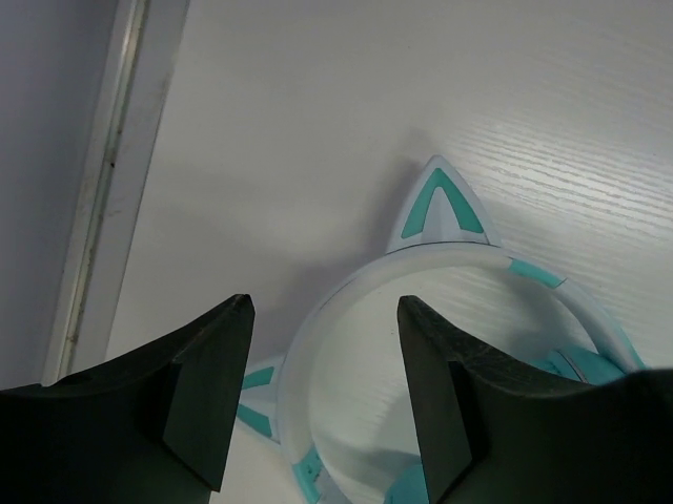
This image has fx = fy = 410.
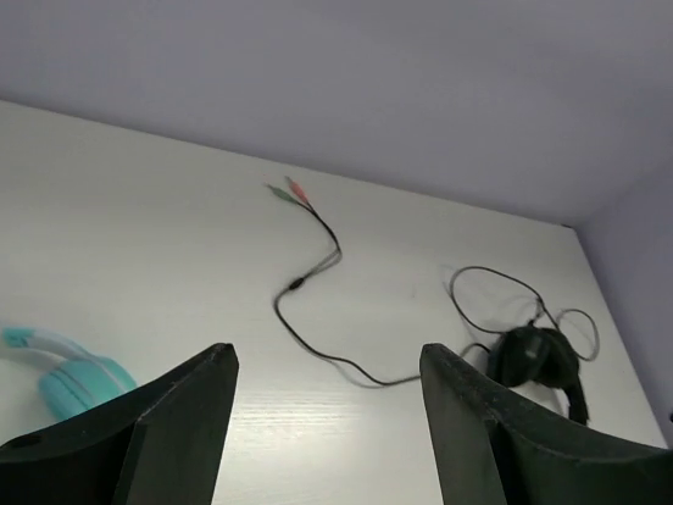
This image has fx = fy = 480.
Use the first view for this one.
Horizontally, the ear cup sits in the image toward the right.
